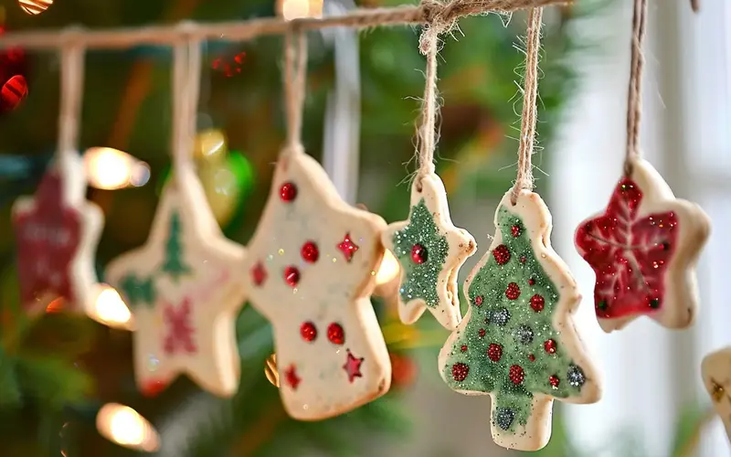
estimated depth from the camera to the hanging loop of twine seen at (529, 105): 35.1cm
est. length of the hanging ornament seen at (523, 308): 14.0cm
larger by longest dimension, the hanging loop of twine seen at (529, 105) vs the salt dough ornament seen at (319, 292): the salt dough ornament
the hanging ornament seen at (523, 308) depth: 34.6cm
